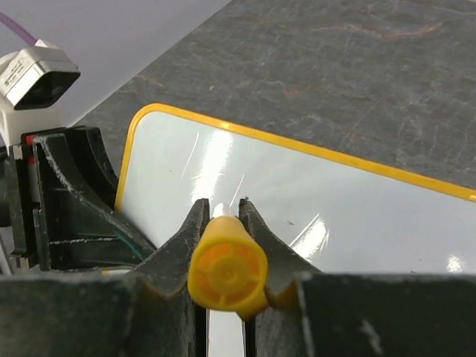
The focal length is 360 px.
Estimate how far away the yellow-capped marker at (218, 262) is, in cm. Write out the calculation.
Actual size ≈ 1.5 cm
Edge pixels: (193, 254), (266, 277)
Size in the image = √((266 - 193)² + (277 - 254)²) = 77 px
Depth = focal length · actual size / size in the image = 360 · 1.5 / 77 = 7.0 cm
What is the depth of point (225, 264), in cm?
7.2
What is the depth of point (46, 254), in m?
0.252
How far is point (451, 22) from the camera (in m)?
0.483
